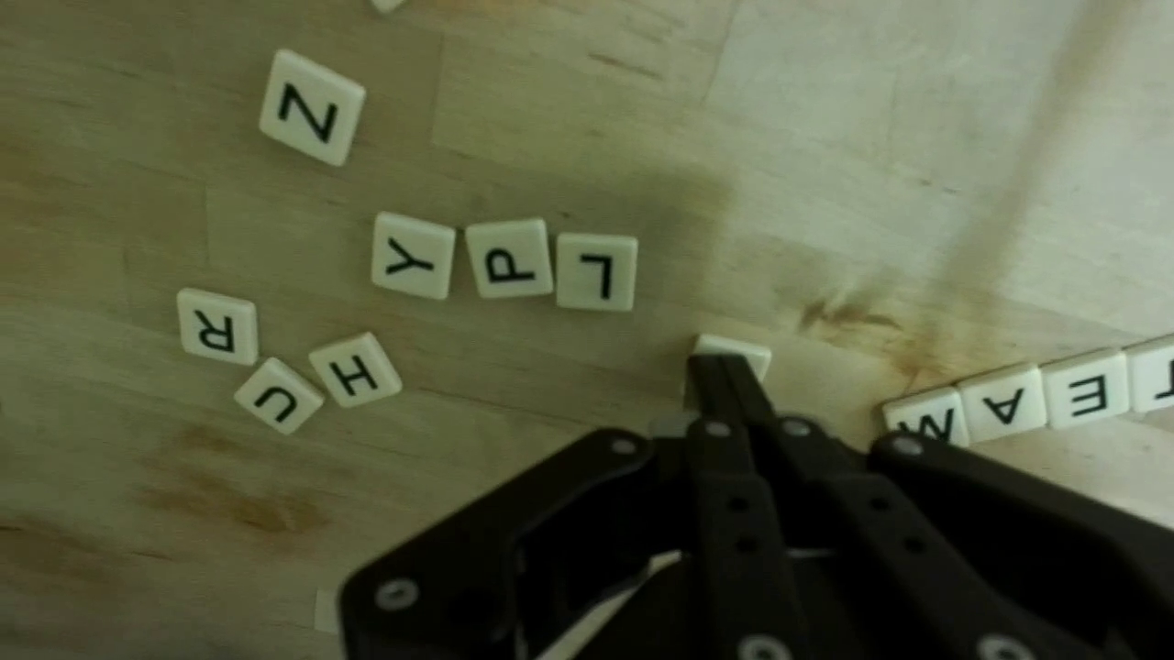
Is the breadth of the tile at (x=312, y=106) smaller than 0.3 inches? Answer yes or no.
No.
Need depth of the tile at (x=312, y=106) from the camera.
I'd say 0.144 meters.
